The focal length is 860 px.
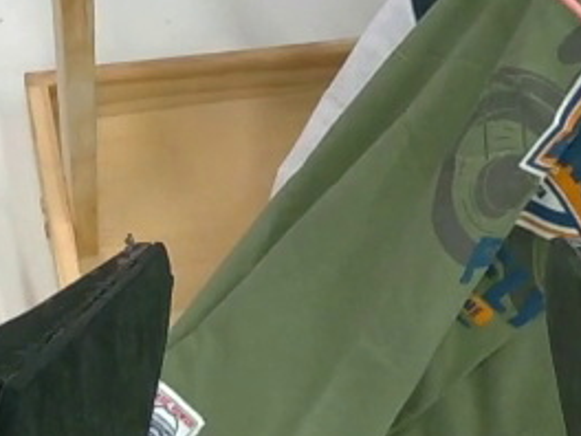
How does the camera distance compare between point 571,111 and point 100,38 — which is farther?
point 100,38

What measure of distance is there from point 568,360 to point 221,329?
36.2cm

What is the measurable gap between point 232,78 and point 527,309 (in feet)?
1.182

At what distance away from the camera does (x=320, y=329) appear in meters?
0.456

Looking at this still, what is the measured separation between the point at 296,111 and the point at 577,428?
0.635 m

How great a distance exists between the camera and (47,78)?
66.4cm

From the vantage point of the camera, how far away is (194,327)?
0.499 meters

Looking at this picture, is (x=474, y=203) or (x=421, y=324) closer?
(x=474, y=203)

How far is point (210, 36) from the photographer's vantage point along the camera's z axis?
2.589ft

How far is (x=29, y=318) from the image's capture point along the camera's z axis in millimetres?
111

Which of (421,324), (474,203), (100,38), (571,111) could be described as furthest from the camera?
(100,38)

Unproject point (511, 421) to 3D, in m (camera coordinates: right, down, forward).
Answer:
(0.129, 0.118, 0.500)

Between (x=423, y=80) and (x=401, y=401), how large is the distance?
6.34 inches

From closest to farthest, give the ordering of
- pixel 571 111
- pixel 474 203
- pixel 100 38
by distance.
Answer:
pixel 571 111 < pixel 474 203 < pixel 100 38

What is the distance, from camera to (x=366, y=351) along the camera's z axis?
44.3 cm

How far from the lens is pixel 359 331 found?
17.49 inches

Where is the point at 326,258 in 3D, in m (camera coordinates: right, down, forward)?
(0.019, 0.020, 0.445)

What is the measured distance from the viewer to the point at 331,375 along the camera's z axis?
457 millimetres

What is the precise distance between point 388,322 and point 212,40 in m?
0.429

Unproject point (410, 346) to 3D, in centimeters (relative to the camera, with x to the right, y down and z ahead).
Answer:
(6.0, 6.3, 42.9)

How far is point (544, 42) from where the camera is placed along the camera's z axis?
14.17 inches

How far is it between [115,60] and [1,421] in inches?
27.64
